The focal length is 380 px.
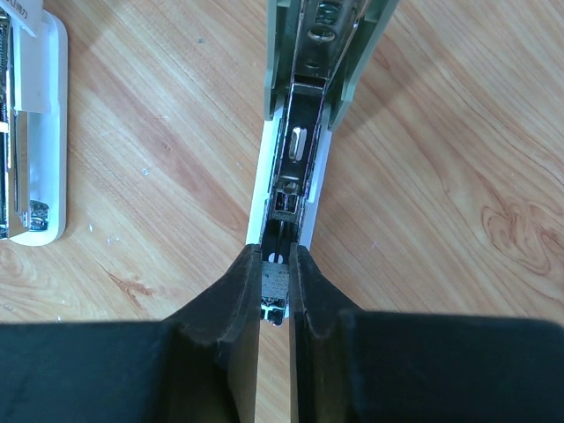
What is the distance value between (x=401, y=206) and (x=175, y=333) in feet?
0.51

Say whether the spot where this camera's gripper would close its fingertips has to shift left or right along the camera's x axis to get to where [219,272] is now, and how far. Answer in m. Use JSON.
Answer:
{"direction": "left", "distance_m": 0.021}

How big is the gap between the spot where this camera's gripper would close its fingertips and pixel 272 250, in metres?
0.006

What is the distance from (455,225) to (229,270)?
120mm

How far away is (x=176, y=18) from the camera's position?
0.16m

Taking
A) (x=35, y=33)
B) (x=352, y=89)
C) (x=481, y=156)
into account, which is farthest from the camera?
(x=481, y=156)

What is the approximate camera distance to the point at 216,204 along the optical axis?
0.18 meters

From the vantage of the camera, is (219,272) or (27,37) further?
(219,272)

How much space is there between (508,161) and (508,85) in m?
0.03

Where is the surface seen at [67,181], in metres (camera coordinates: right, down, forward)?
(-0.103, -0.014, 0.179)

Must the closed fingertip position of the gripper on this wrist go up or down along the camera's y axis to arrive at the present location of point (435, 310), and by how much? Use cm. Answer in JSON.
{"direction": "down", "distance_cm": 3.2}

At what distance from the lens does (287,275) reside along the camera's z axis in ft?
0.51

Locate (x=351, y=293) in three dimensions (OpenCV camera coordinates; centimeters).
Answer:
(3.4, 4.0, 18.9)

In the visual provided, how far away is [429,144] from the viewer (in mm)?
174

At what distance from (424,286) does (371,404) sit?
17.0 centimetres

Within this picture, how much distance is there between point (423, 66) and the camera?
0.548 ft

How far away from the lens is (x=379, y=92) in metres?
0.17

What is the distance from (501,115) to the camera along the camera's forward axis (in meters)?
0.17

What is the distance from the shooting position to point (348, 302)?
0.09 metres

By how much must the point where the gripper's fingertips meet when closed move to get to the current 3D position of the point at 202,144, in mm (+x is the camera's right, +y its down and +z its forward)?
(-27, -49, 25)

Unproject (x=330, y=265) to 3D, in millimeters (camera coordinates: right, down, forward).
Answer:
(23, 26, 186)

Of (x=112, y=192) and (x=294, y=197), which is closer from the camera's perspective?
(x=294, y=197)

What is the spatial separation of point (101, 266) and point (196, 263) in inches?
1.90

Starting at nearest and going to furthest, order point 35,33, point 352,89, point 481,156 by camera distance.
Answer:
point 352,89, point 35,33, point 481,156

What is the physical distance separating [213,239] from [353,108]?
0.09m

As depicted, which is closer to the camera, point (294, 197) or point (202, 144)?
point (294, 197)

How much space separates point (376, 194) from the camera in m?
0.18
